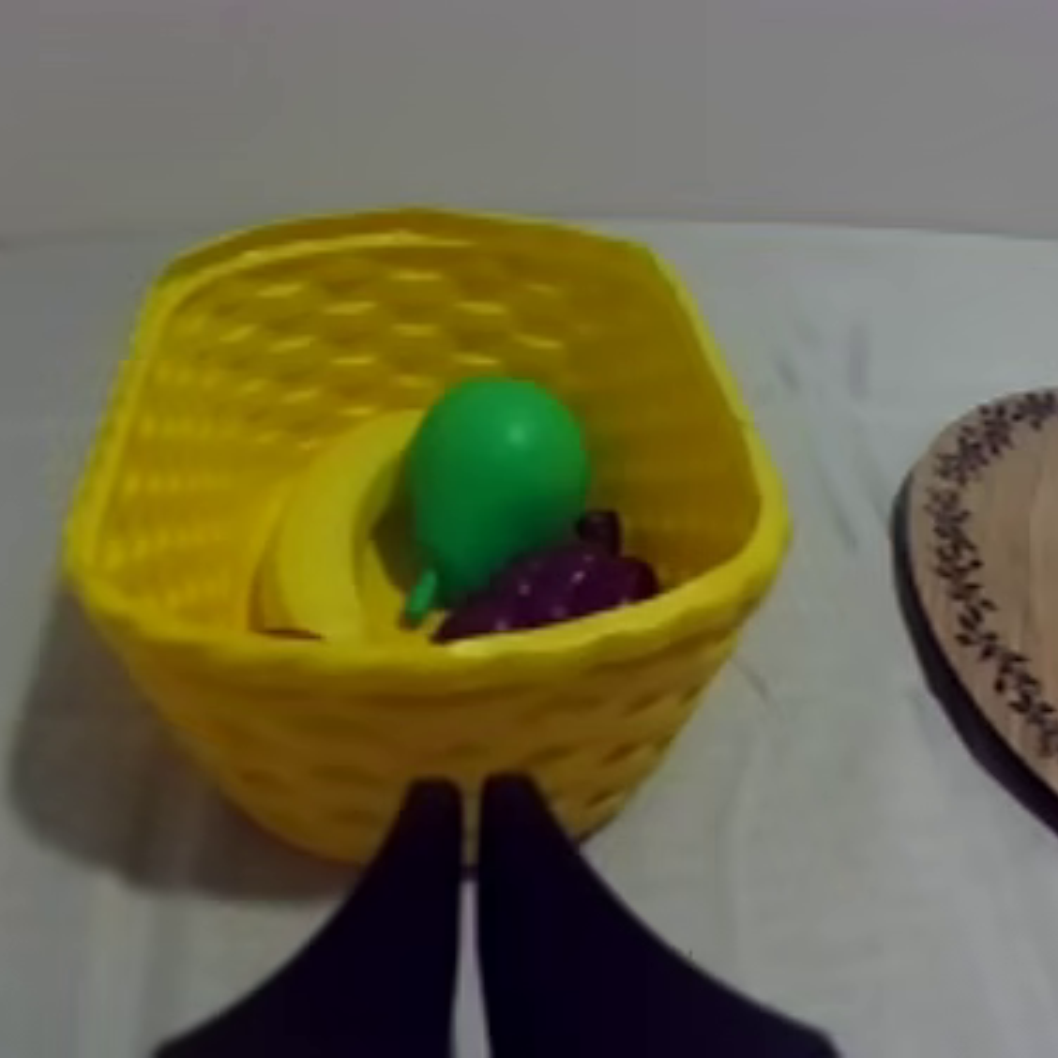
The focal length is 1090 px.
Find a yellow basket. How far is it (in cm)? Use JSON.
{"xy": [341, 718], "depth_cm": 23.4}
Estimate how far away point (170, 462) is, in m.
0.34
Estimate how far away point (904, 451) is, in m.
0.45
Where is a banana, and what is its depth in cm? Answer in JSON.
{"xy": [327, 530], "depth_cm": 38.7}
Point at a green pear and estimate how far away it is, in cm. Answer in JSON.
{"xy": [493, 474], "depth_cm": 36.2}
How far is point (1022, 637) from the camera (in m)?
0.35
